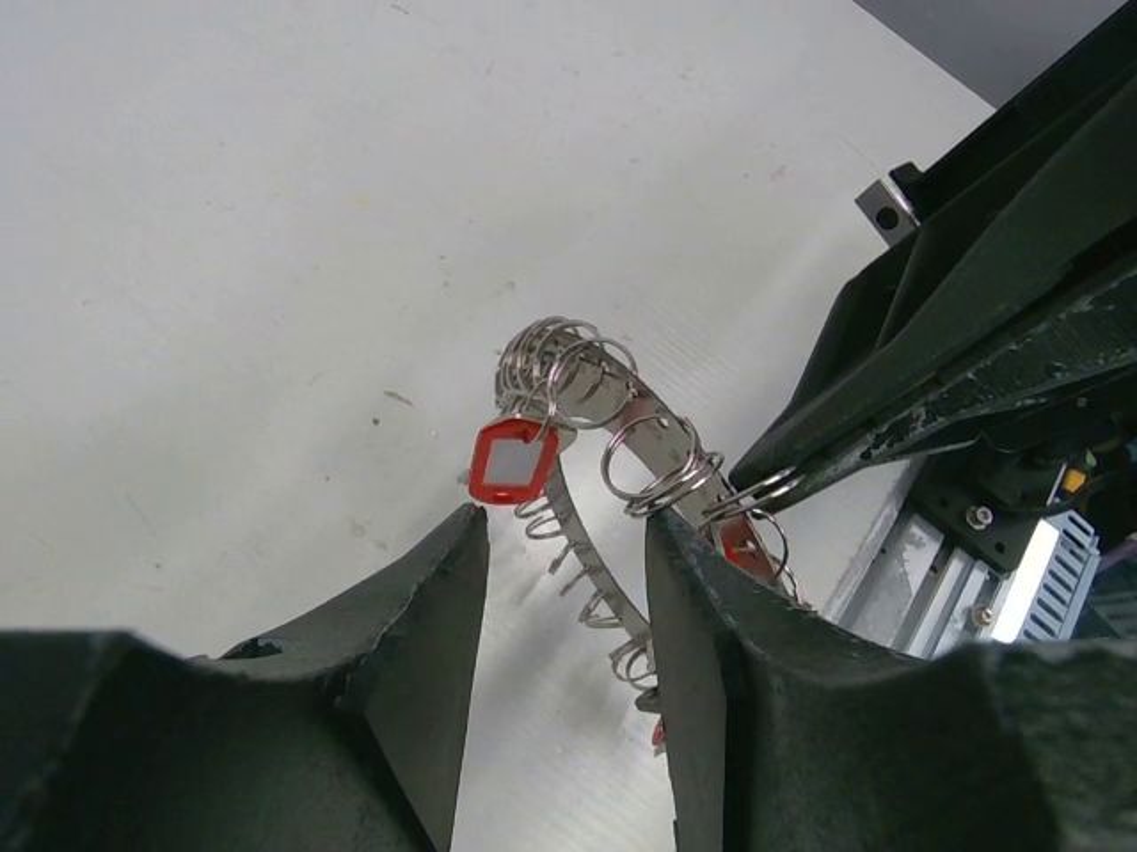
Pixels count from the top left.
Measured across, the red tag seen at [510, 469] comes to 21 mm.
Along the camera's viewing axis, the red tag seen at [510, 469] is 185 mm out.
